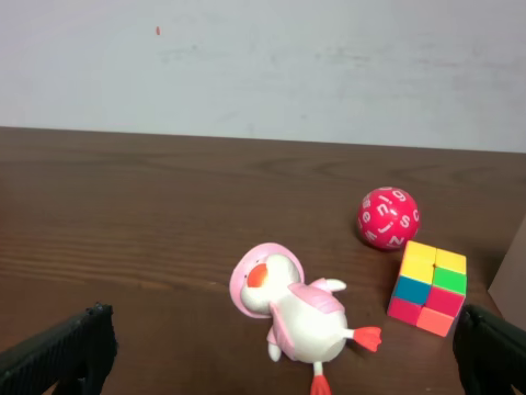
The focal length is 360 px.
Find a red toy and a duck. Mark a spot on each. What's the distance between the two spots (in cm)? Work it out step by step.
Red toy: pixel (388, 214), depth ≈ 34.5 cm
Duck: pixel (310, 334), depth ≈ 24.1 cm
Offset in the image plane ≈ 11.4 cm
Depth offset = 34.5 - 24.1 = 10.4 cm
Straight-line distance = sqrt(offset in the image plane^2 + depth offset^2) = sqrt(11.4^2 + 10.4^2) = 15.4 cm
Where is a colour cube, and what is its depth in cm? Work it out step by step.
Pixel: (426, 301)
Opposite edges: (419, 327), (441, 249)
Apparent span = sqrt((441 - 419)^2 + (327 - 249)^2) = 81 px
Physical span ≈ 6.7 cm
Depth = focal length * physical span / apparent span = 360 * 6.7 / 81 = 29.8 cm
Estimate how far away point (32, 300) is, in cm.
30.2
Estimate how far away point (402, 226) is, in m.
0.343
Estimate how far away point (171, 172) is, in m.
0.502
